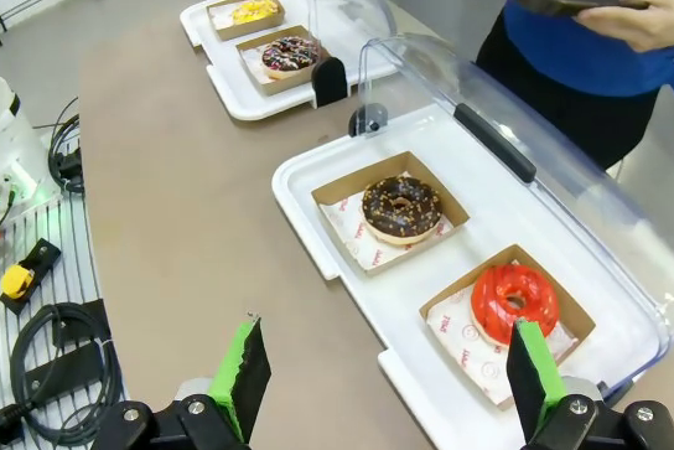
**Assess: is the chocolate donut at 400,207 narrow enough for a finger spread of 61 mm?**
no

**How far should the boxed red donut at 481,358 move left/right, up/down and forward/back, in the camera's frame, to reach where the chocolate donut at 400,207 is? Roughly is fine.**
left: 79 mm, up: 154 mm, forward: 81 mm

